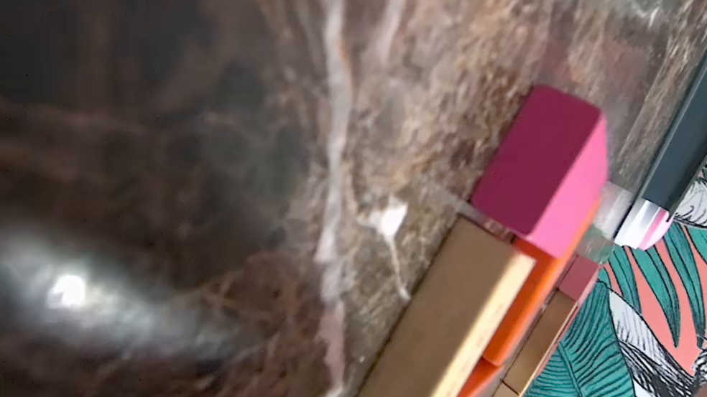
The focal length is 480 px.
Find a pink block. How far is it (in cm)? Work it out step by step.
Position in the image: (540, 184)
Edges: (516, 233), (590, 104)
Size in the image = √((590 - 516)² + (233 - 104)²) = 149 px
Real size ≈ 2.8 cm
Depth = focal length × real size / size in the image = 480 × 2.8 / 149 = 9.0 cm
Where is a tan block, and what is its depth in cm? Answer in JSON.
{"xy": [478, 271], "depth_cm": 9.9}
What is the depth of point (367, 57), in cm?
5.6
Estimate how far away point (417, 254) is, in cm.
9.6
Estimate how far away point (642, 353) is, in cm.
75.4
